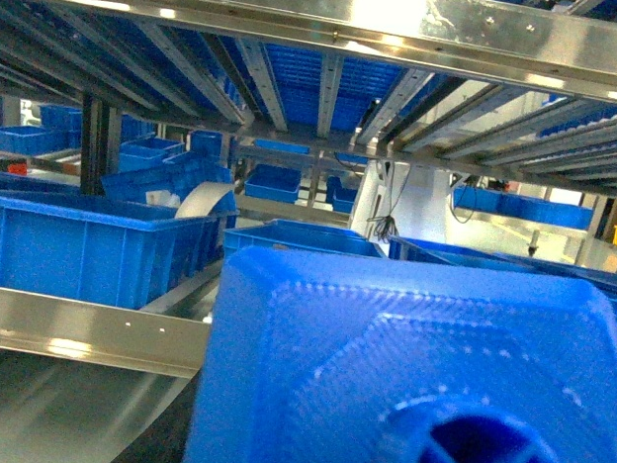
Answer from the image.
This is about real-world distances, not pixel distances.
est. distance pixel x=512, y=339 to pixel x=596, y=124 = 103.9 centimeters
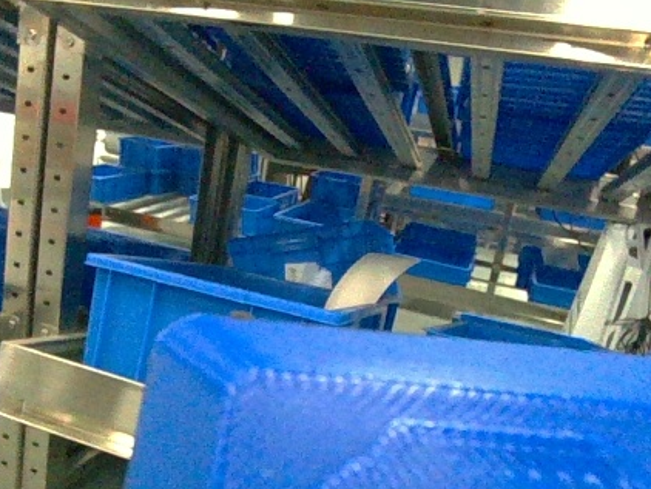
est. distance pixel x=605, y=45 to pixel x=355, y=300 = 62.9 centimeters
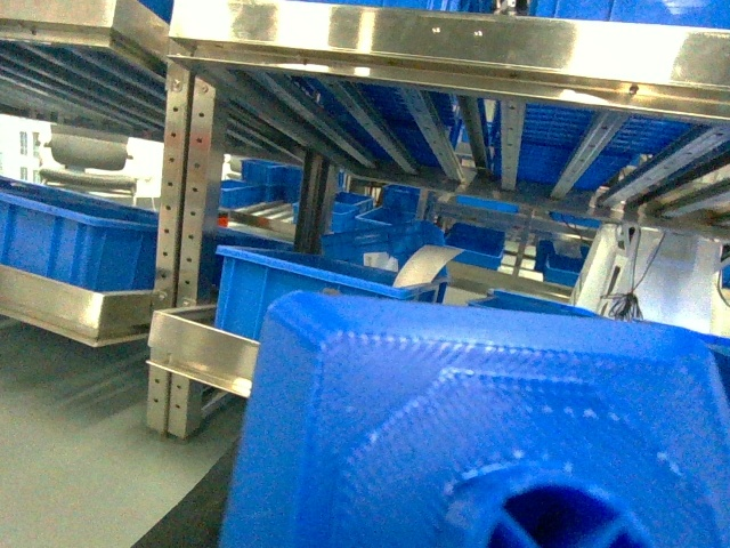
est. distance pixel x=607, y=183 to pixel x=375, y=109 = 79.3 centimeters
